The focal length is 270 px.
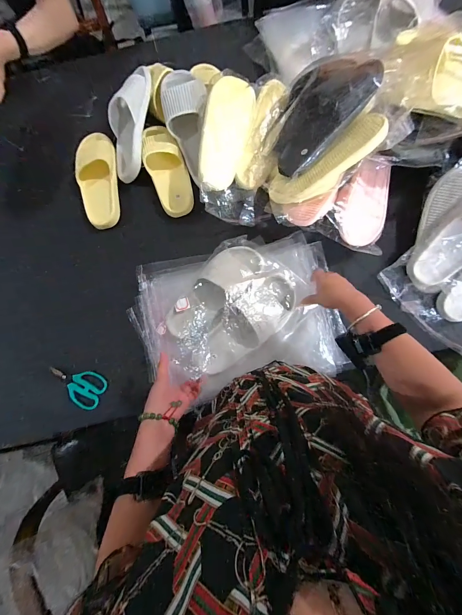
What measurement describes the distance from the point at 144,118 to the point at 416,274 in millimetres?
736

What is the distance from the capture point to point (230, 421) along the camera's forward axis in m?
0.333

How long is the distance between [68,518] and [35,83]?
1.321 m

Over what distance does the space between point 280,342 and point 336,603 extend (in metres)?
0.463

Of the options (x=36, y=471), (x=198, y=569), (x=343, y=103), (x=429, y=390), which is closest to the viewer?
(x=198, y=569)

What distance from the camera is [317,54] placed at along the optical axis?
0.661 m

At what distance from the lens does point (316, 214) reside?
1.925 ft

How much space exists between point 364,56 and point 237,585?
95.0 cm

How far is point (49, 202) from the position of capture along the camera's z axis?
0.818m

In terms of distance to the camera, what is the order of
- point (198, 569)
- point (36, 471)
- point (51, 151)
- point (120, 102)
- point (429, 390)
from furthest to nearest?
point (36, 471), point (51, 151), point (120, 102), point (429, 390), point (198, 569)

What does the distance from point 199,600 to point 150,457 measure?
27.1 cm

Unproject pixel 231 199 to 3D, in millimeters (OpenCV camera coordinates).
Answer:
(1, -261, 648)

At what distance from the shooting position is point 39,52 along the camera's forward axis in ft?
2.294

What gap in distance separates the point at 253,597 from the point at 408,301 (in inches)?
25.20

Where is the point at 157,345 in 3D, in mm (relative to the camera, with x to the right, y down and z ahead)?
(-175, 91, 642)

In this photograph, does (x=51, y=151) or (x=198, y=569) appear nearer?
(x=198, y=569)

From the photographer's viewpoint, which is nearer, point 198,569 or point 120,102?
point 198,569

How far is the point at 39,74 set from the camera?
2.340 ft

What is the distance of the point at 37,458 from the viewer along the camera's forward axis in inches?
54.89

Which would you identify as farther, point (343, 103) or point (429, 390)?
point (343, 103)

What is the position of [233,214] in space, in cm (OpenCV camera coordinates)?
(0.6, -22.9, 65.5)

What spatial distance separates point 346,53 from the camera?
25.44 inches

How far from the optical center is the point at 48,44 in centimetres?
70.8
